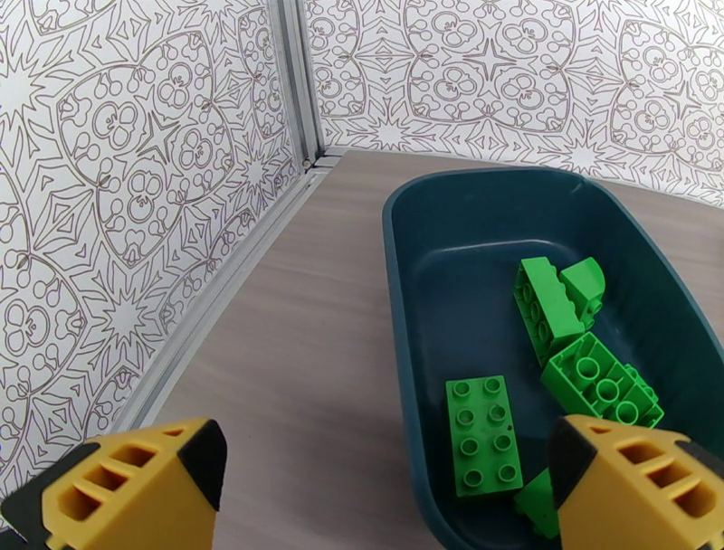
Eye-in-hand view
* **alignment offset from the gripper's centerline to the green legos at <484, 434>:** right 5.0cm, then down 6.0cm
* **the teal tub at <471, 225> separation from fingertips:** 22.0cm
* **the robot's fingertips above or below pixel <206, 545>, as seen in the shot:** above
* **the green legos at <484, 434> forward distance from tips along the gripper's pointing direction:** 4.9cm
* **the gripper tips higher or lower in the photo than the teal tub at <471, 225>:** lower
